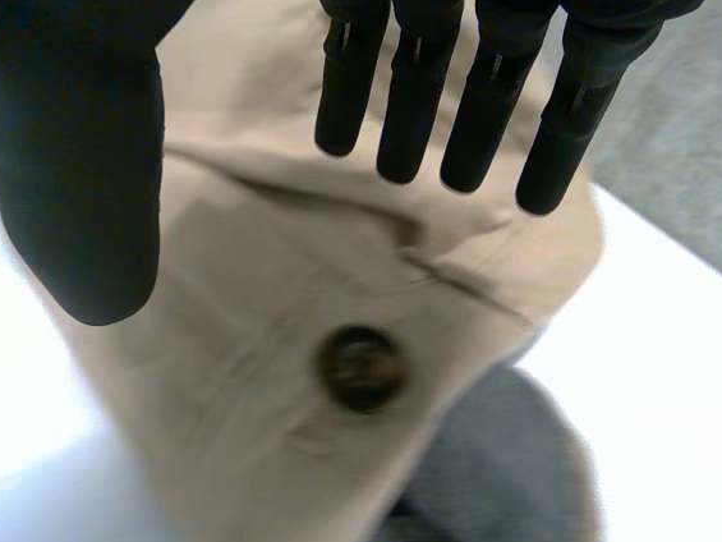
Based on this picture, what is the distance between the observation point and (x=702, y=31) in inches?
21.52

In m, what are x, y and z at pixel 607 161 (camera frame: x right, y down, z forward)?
(0.305, -0.135, 0.633)

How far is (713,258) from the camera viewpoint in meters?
0.581

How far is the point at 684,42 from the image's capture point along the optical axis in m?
0.558

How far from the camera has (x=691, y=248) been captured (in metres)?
0.590

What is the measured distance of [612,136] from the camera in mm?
623

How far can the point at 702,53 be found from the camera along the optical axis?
0.550 m

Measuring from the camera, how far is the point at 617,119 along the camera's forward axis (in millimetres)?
615

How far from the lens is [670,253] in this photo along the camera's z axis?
555 millimetres

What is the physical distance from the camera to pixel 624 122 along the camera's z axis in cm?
61.2

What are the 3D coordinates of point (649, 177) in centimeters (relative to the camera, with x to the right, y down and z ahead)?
(34.3, -11.1, 60.7)
